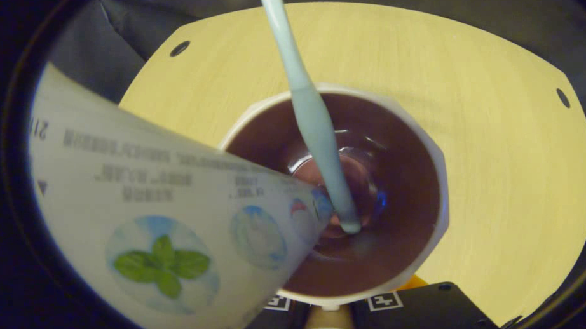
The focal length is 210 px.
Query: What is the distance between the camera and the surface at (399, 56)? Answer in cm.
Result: 22.3 centimetres
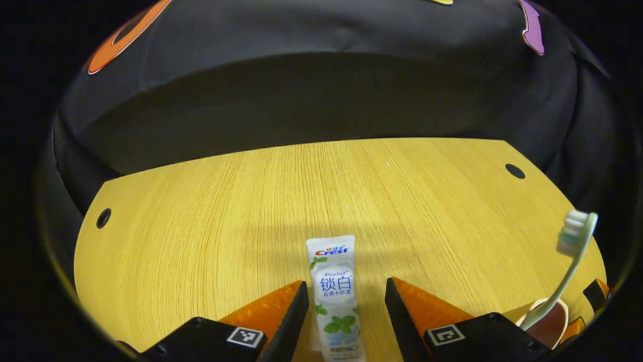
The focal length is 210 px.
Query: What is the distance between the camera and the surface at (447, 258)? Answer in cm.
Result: 16.2 centimetres
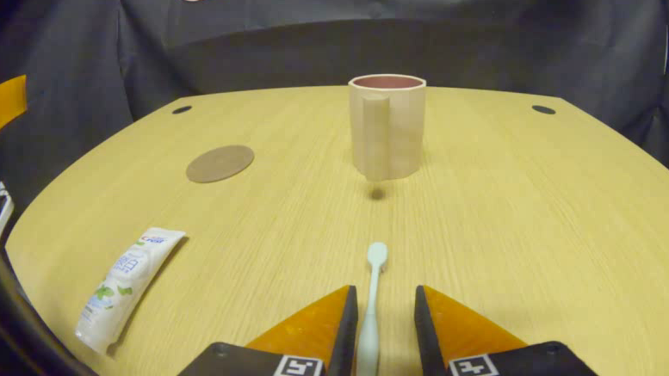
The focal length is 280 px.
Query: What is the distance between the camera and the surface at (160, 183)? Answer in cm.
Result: 32.3 centimetres
